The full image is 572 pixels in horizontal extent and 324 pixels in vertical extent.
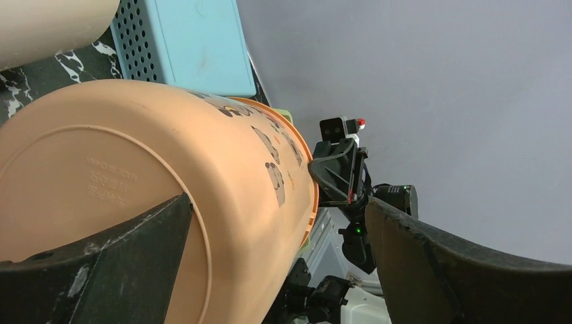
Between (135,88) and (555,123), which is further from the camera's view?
(555,123)

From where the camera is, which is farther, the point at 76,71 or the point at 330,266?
the point at 330,266

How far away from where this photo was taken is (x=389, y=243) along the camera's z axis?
11.5 cm

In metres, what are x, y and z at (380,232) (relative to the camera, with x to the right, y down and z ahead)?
(0.043, 0.029, 0.126)

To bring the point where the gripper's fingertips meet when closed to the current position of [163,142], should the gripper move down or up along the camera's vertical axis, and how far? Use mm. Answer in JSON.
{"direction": "up", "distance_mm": 29}

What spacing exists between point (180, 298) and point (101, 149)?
0.084m

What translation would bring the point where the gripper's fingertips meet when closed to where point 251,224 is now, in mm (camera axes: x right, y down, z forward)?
(-13, 13, 6)

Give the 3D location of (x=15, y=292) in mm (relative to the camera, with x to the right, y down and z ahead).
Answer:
(-48, 23, 52)

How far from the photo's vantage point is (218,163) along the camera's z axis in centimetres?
14.2

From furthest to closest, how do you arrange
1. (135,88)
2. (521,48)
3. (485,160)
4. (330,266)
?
(330,266) > (485,160) > (521,48) > (135,88)

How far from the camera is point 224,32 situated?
1.601 ft

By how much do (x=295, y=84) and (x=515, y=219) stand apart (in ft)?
1.888

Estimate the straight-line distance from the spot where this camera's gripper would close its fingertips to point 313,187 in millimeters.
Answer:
217

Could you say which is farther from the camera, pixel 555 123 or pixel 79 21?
pixel 555 123

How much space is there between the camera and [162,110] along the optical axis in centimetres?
14.3

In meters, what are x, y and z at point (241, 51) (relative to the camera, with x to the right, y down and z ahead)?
(-0.071, -0.201, 0.518)

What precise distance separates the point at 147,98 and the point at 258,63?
2.021 ft

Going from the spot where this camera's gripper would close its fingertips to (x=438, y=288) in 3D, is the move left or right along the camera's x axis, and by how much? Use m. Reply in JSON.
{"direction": "right", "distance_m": 0.045}

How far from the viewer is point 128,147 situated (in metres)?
0.140

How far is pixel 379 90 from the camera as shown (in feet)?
2.047

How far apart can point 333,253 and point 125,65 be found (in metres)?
0.728

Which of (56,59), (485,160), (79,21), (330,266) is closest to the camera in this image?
(79,21)

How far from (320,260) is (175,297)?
0.711 m

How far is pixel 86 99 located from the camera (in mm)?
141

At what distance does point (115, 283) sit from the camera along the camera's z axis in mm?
83

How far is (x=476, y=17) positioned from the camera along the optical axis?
1.630ft

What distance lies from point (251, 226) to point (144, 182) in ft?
0.190
